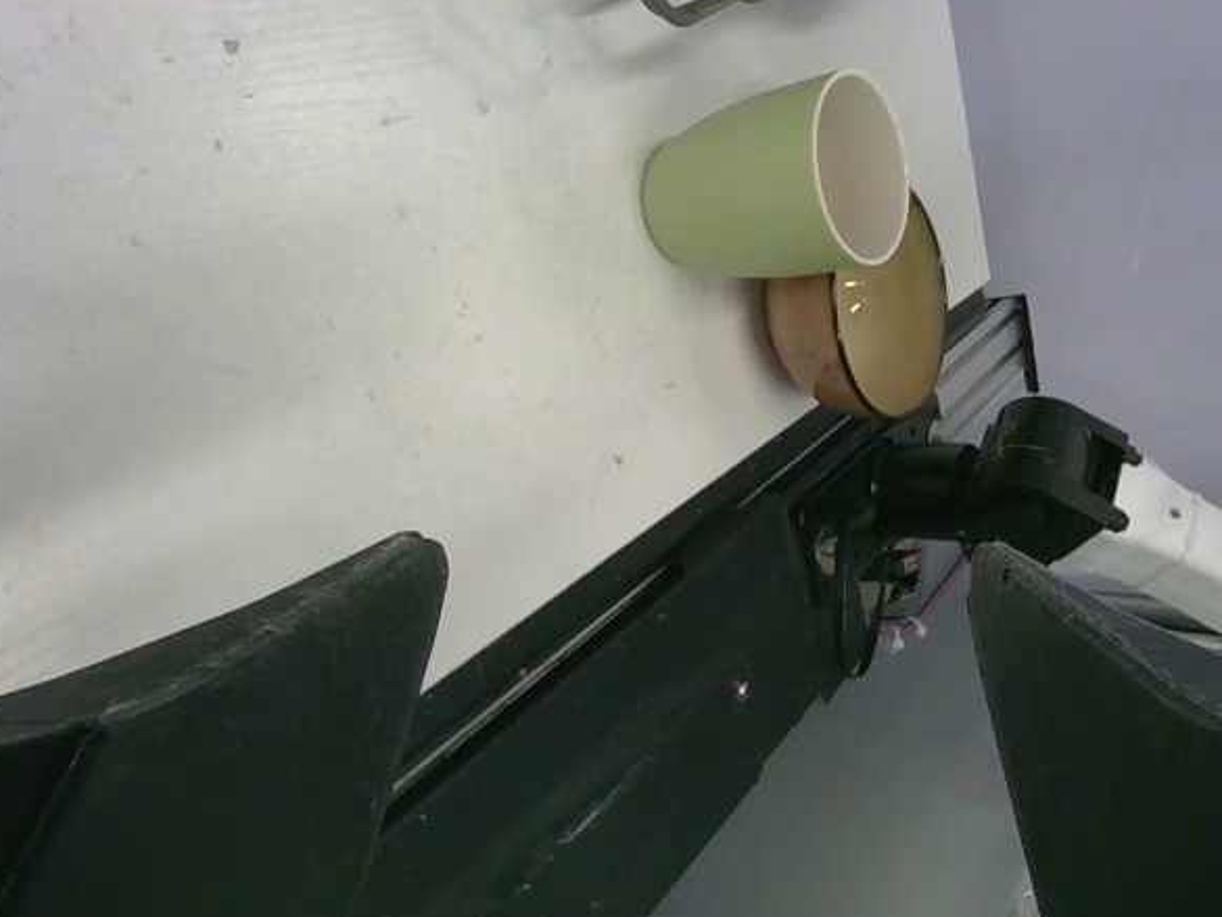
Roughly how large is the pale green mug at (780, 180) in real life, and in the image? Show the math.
Physical span ≈ 12.1 cm
Edge pixels: (642, 203), (904, 160)
Apparent span = √((904 - 642)² + (203 - 160)²) = 266 px
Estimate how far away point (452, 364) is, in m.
0.339
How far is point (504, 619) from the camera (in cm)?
36.1
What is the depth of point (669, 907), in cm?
43.9
